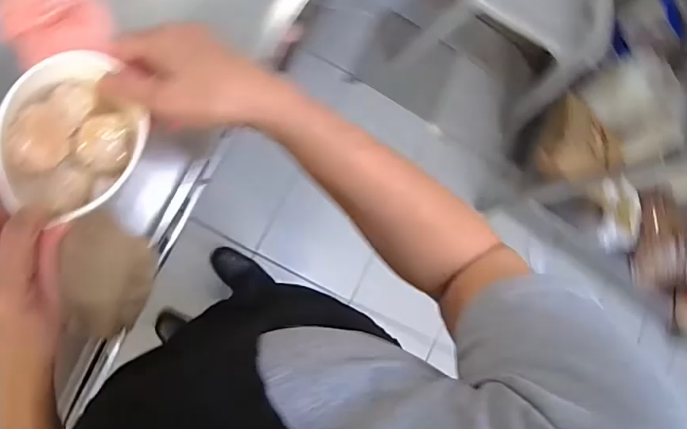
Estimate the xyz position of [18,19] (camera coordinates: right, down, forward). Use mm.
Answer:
(-310, -190, 368)

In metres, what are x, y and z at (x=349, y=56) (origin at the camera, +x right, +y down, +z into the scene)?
(0.023, -0.482, 1.437)

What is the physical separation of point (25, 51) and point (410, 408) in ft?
1.482

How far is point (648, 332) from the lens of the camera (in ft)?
5.234

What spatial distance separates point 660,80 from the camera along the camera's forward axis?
1107 millimetres

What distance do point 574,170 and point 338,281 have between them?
0.746 meters

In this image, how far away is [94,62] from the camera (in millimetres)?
275

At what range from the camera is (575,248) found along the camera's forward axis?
4.652 feet

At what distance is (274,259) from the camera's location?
131.2 centimetres

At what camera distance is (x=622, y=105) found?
1.241 meters

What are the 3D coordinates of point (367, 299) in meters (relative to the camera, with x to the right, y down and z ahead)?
(0.069, 0.241, 1.371)

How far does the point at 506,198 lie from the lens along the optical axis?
142.9cm

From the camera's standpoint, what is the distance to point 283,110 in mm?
285

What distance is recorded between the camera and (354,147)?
0.990ft

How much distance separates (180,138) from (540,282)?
328mm

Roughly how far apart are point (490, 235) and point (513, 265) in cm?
3.0
